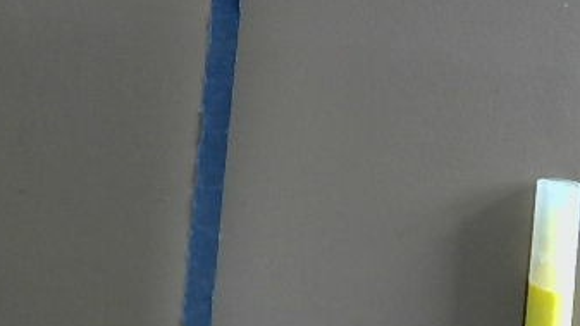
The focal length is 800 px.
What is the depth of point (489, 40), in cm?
27.5
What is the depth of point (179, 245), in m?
0.272
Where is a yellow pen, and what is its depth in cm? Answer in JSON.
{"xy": [553, 273], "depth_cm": 26.7}
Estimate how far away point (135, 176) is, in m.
0.270
